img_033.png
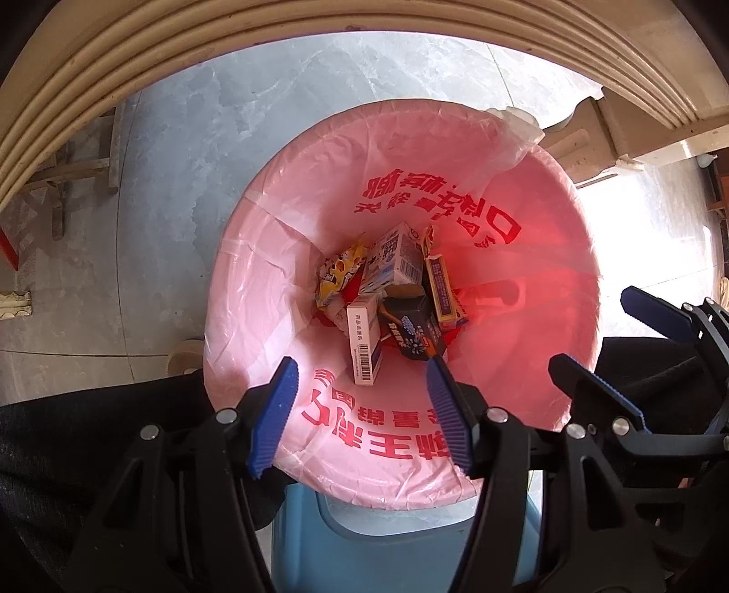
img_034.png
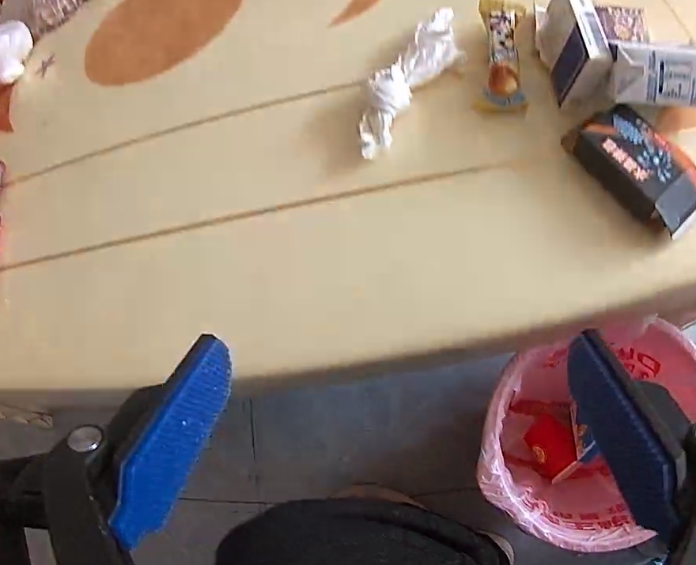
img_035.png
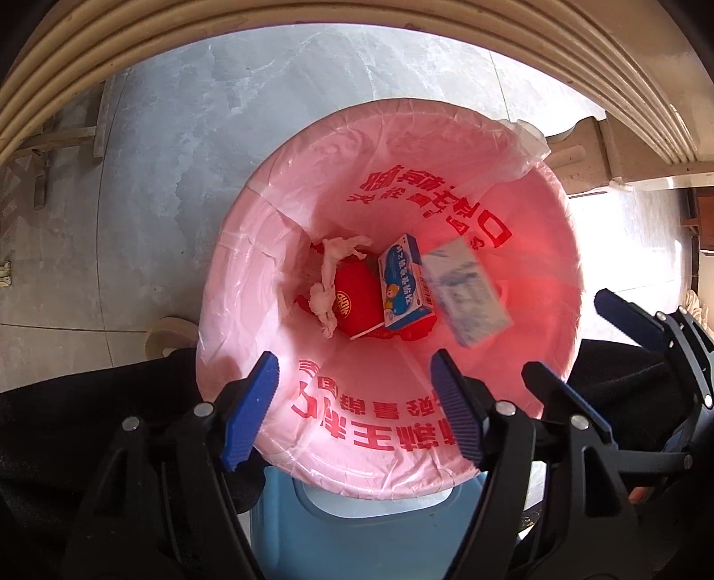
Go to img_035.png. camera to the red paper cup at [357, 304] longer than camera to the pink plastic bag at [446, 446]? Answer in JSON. {"value": true}
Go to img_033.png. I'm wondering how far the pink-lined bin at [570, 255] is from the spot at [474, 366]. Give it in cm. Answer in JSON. {"value_cm": 15.4}
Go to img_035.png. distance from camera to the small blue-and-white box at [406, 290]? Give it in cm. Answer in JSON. {"value_cm": 28.9}
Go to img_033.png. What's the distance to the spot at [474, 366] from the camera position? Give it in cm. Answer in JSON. {"value_cm": 27.1}
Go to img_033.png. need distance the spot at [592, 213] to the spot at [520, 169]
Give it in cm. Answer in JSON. {"value_cm": 50.0}
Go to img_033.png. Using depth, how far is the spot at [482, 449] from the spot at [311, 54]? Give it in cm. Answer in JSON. {"value_cm": 60.3}
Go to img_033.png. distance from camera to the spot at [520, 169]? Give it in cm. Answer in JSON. {"value_cm": 15.6}
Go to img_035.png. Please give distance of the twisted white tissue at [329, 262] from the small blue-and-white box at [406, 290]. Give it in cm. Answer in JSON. {"value_cm": 10.3}
